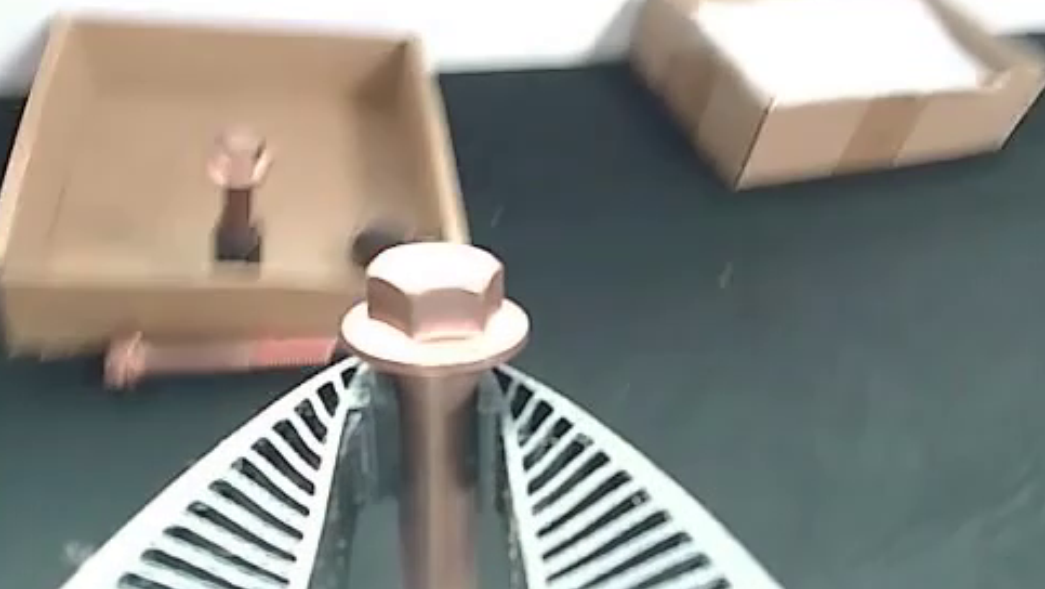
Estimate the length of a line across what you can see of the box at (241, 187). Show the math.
True size ≈ 20.8 cm
Edges: (3, 187), (457, 187)
Size in the image = 457 - 3 = 454 px
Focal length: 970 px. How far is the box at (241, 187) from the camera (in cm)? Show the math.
Distance = focal length × true size / size in the image = 970 × 20.8 / 454 = 44.4 cm
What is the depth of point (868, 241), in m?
0.578
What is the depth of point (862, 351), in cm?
49.4
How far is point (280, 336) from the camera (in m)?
0.446
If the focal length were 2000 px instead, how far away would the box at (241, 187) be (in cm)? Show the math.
Distance = focal length × true size / size in the image = 2000 × 20.8 / 454 = 91.6 cm
